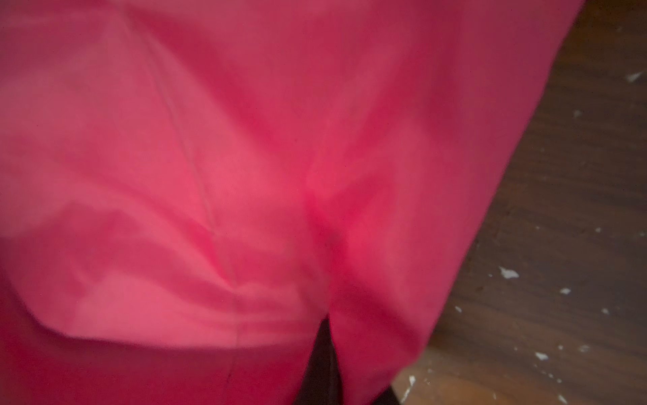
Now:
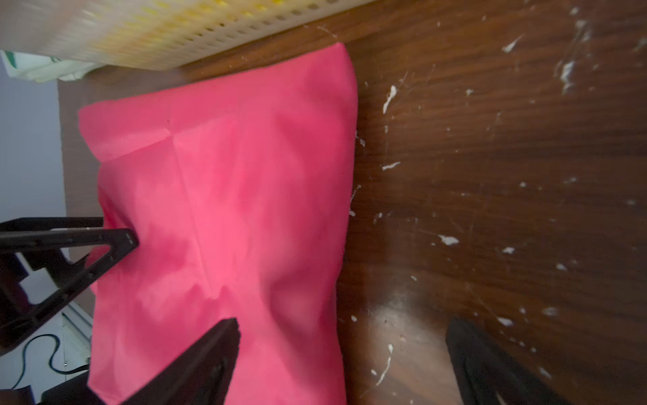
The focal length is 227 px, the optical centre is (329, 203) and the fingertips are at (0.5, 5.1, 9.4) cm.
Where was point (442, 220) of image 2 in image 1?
[507, 252]
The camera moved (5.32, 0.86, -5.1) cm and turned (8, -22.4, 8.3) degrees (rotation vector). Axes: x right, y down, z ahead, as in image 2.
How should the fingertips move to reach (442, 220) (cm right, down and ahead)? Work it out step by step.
Same point in image 1: (507, 252)
Lens distortion: small
With the camera's turn undone = (507, 252) rotated by (-8, 22.4, -8.3) degrees = (763, 275)
Parallax in x = 763 - 442 = 321 px
Pixels from centre = 763 - 329 = 434 px
Depth = (focal length * move right - pixels from centre * move ahead) / parallax = (227 * 5.32 - 434 * (-5.1)) / 321 = (1207.64 - (-2213.4)) / 321 = 3421.04 / 321 = 10.7 cm
Right of the camera = (x - centre x) * depth / focal length = (442 - 329) * 10.7 / 227 = 5.3 cm
Down from the camera = (y - centre y) * depth / focal length = (220 - 203) * 10.7 / 227 = 0.8 cm
Offset = (right, down, depth) - fingertips = (5.3, 0.8, 10.7) - (0.5, 5.1, 9.4) = (4.8, -4.3, 1.3) cm
Is that point where the fingertips would close? no
